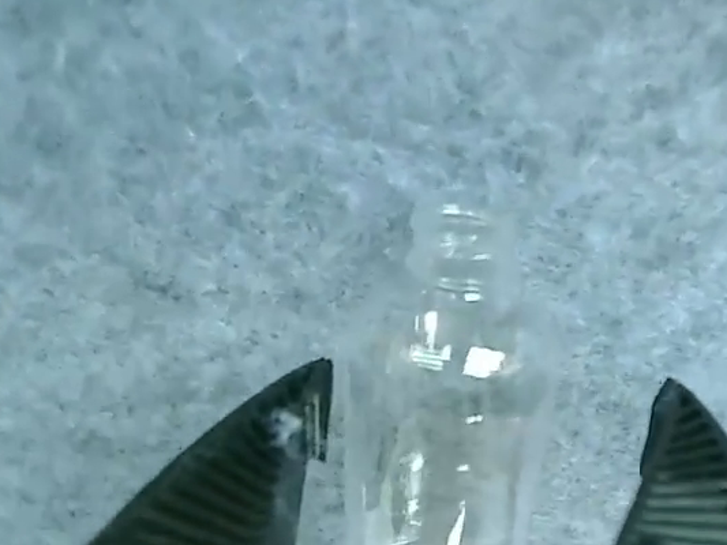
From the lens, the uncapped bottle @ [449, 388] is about 13.7 centimetres away.
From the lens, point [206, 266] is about 13.9 centimetres away.
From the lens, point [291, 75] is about 11.8 centimetres away.
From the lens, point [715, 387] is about 13.9 centimetres away.
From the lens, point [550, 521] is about 16.2 centimetres away.
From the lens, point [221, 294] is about 14.2 centimetres away.
